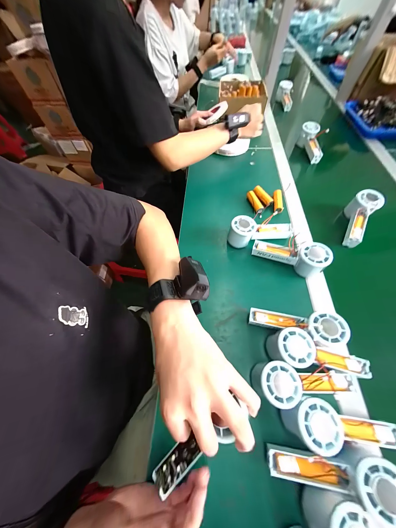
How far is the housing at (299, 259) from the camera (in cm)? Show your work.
Edges: (251, 254), (333, 256)
Real size: about 18.2 cm
Size in the image = sqrt((333 - 251)^2 + (256 - 254)^2) = 82 px
Focal length: about 180 px
Distance from the camera = focal length * real size / size in the image = 180 * 18.2 / 82 = 40.0 cm
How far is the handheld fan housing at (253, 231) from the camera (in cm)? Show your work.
Edges: (227, 238), (290, 225)
Real size: about 15.7 cm
Size in the image = sqrt((290 - 227)^2 + (238 - 225)^2) = 64 px
Distance from the camera = focal length * real size / size in the image = 180 * 15.7 / 64 = 44.2 cm
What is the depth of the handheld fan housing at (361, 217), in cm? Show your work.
Edges: (375, 190), (342, 245)
Real size: about 16.1 cm
Size in the image = sqrt((375 - 342)^2 + (245 - 190)^2) = 64 px
Distance from the camera = focal length * real size / size in the image = 180 * 16.1 / 64 = 45.3 cm
